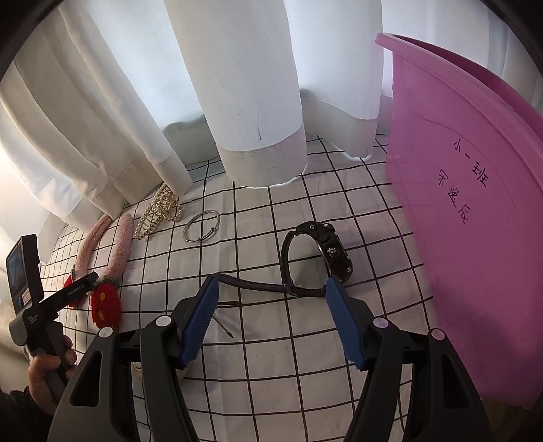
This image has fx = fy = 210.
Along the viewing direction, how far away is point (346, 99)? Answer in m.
0.213m

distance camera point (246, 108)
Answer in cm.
17.2cm

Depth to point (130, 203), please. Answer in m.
0.318m

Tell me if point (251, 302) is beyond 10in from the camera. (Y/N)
N

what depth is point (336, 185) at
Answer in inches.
10.2in

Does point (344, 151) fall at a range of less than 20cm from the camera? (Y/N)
N

